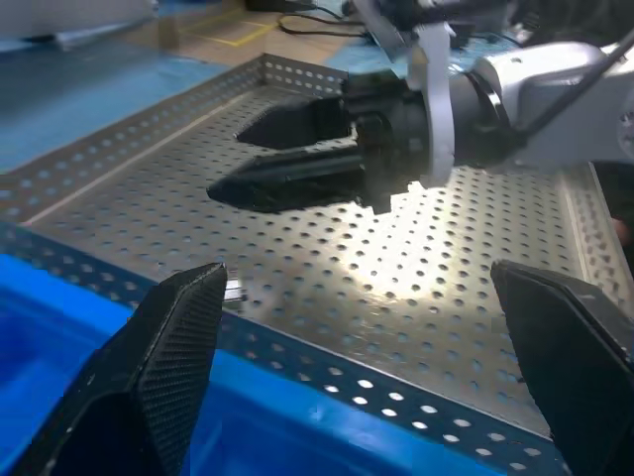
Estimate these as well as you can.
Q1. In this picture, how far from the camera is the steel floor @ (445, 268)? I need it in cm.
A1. 28.9 centimeters from the camera.

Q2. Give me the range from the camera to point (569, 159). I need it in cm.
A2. 19.6 centimeters.

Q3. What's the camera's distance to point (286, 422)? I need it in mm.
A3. 134 millimeters, roughly.

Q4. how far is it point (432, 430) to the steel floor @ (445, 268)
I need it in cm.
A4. The distance is about 13.2 centimeters.

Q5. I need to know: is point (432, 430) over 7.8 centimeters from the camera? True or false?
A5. true

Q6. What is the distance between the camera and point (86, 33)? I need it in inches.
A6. I'd say 25.5 inches.

